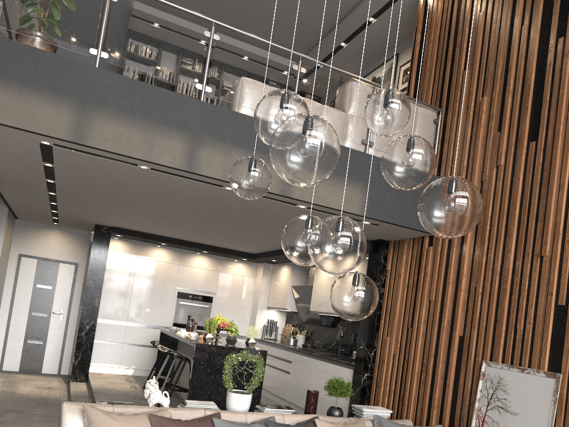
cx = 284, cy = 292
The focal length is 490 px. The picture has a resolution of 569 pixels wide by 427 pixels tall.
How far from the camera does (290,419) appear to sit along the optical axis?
12.7 ft

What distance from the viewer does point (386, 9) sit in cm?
636

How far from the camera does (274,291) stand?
8818mm

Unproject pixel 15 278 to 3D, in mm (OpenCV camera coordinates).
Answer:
(-4713, -253, 8532)

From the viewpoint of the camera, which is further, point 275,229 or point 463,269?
point 275,229

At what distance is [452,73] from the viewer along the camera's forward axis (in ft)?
17.0

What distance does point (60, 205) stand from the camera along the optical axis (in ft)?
21.4

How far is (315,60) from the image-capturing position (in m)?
4.50

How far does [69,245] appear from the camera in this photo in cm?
891

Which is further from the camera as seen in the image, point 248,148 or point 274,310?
point 274,310

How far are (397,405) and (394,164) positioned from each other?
3.65 metres

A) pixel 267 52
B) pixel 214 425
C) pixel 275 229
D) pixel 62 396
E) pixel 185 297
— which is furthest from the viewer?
pixel 185 297

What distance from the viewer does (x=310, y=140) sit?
151 cm

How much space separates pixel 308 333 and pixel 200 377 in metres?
3.01

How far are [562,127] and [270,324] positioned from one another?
6.02 meters

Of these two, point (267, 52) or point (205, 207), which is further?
point (205, 207)

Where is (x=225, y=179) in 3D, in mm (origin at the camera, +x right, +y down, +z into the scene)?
(-492, -948, 4086)

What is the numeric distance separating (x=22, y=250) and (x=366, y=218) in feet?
21.9

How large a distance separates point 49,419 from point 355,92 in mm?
5010

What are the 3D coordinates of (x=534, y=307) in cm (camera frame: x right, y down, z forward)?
(198, 11, 386)

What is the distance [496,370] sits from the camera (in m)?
4.05

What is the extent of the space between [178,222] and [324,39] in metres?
3.63

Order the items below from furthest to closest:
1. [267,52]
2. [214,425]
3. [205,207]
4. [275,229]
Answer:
[275,229] > [205,207] > [267,52] > [214,425]
